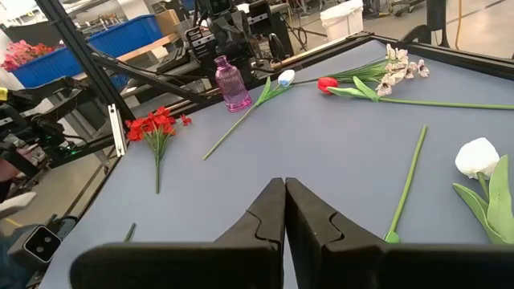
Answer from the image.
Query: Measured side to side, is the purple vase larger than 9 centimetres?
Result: Nope.
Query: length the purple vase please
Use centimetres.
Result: I make the purple vase about 13.2 centimetres.
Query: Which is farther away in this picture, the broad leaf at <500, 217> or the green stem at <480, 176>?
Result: The green stem is farther.
